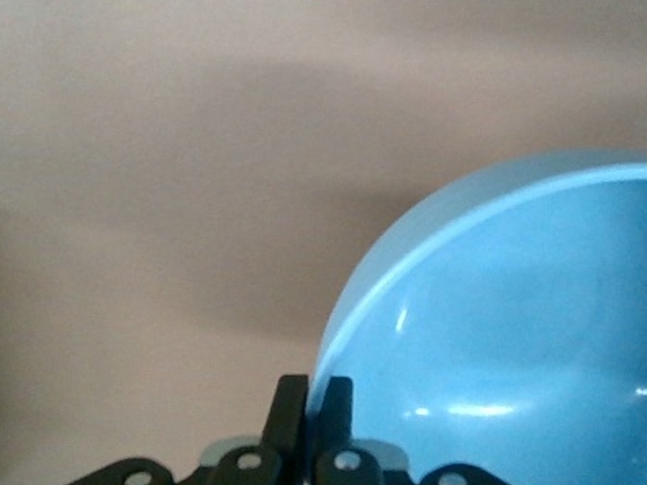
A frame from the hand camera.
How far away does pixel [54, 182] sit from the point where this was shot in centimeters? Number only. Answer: 31
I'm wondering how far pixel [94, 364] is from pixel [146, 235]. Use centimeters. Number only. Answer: 9
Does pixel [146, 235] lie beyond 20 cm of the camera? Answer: Yes
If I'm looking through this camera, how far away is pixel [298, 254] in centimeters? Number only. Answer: 31
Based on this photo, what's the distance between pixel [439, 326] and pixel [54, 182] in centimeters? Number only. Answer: 21
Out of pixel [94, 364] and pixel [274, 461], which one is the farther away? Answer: pixel [94, 364]
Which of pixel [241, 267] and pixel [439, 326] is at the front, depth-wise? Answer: pixel [439, 326]
